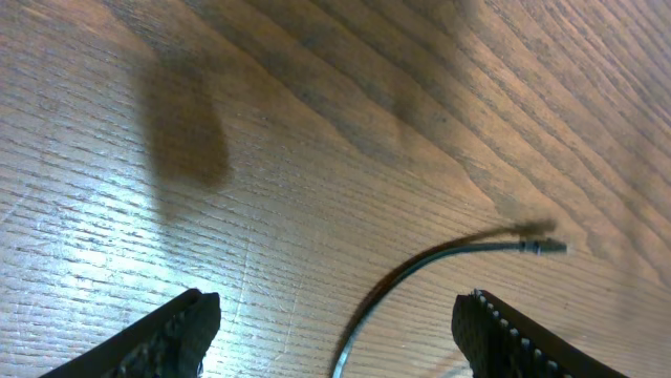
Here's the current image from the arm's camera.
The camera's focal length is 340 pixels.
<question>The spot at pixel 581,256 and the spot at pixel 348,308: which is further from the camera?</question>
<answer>In terms of distance to the camera, between the spot at pixel 581,256 and the spot at pixel 348,308 the larger belongs to the spot at pixel 581,256.</answer>
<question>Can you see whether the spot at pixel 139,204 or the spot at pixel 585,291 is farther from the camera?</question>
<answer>Checking the spot at pixel 139,204 against the spot at pixel 585,291, the farther from the camera turns out to be the spot at pixel 585,291.</answer>
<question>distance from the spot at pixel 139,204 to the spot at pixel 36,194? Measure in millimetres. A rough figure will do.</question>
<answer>The estimated distance from the spot at pixel 36,194 to the spot at pixel 139,204 is 29 mm.</answer>
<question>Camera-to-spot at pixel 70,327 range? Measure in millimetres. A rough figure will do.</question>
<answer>The spot at pixel 70,327 lies at roughly 121 mm from the camera.</answer>
